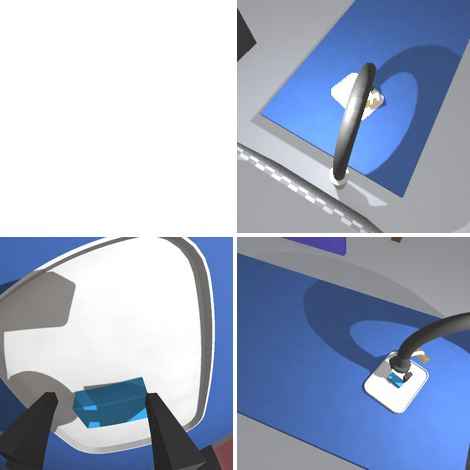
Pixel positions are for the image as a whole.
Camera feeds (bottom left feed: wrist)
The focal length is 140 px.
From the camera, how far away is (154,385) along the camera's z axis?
0.441 ft

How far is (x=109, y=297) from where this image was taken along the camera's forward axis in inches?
3.61

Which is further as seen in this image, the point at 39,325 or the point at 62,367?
the point at 62,367

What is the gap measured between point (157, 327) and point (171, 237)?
0.225 ft

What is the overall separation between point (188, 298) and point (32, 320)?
4.77 inches

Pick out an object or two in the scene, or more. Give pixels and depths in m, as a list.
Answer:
- block [111, 404]: 0.110 m
- tray [108, 333]: 0.105 m

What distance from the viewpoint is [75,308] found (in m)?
0.094

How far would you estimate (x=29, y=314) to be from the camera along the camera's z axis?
3.63 inches

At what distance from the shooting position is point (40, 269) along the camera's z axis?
6.8cm

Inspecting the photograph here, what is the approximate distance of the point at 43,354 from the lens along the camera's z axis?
11.0 centimetres

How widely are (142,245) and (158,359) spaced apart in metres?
0.091

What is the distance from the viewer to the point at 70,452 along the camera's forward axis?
22.3cm

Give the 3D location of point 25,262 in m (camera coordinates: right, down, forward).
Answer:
(-0.067, -0.066, 0.075)

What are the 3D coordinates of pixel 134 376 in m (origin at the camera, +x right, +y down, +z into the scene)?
(0.016, 0.020, 0.127)

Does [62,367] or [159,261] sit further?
[62,367]

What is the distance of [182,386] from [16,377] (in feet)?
0.576

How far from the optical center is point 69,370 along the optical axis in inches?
4.70
